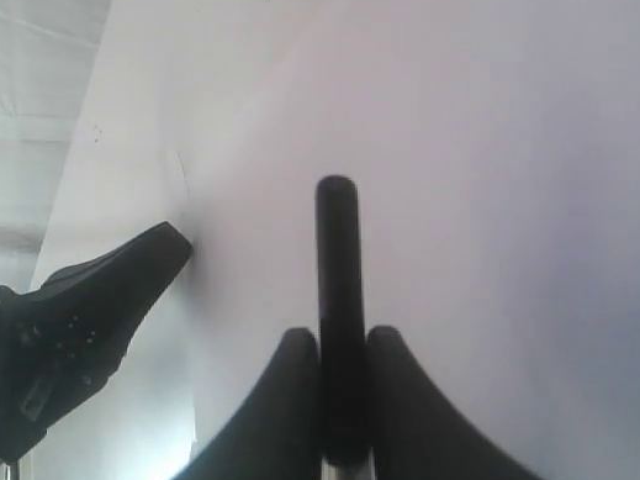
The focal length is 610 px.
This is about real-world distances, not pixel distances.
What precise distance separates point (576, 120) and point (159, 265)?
23.8cm

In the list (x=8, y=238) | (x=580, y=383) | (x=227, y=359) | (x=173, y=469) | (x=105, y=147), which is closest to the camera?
(x=580, y=383)

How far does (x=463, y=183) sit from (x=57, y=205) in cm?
76.2

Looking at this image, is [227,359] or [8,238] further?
[8,238]

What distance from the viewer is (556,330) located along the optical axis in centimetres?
12.7

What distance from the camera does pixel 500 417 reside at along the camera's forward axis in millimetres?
141

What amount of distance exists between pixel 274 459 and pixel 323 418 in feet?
0.10

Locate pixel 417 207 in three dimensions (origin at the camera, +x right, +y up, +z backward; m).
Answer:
(0.027, 0.009, -0.165)

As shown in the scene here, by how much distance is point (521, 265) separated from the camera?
5.30 inches

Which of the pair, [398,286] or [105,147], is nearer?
[398,286]

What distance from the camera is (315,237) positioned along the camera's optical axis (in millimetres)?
215

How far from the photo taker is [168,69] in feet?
1.23

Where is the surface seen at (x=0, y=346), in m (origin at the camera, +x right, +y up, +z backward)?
(-0.153, -0.051, -0.299)

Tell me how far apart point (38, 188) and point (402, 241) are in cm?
99.6

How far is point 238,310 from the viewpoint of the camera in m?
0.28

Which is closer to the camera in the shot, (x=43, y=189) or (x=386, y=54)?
(x=386, y=54)

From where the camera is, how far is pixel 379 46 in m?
0.18

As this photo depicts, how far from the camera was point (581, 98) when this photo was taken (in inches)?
4.74

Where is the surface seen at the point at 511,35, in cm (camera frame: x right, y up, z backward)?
(4.3, 4.6, -13.6)

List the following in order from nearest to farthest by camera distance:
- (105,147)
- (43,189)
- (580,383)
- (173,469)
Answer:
(580,383)
(173,469)
(105,147)
(43,189)

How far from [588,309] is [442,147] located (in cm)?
5.7

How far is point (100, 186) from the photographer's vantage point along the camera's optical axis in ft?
1.82

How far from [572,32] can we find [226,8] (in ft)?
0.68
